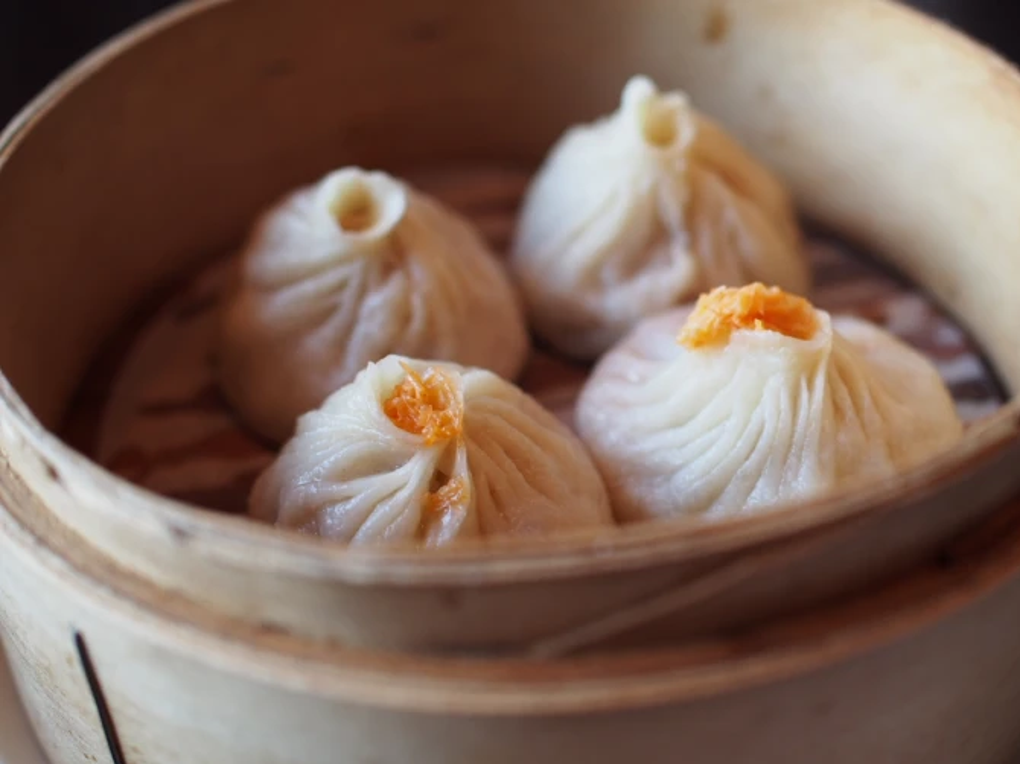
Operator: depth from camera for the orange roe topping seen at (x=746, y=315)
Report lengths in mm. Reply in plain English.
Robot: From the viewpoint of this photo, the orange roe topping seen at (x=746, y=315) is 262 millimetres away.
Operator: Which thing is bigger actually, the orange roe topping seen at (x=746, y=315) or the dumpling seen at (x=755, y=408)? Reply in plain English.
Robot: Physically, out of the dumpling seen at (x=755, y=408) and the orange roe topping seen at (x=746, y=315), the larger is the dumpling.
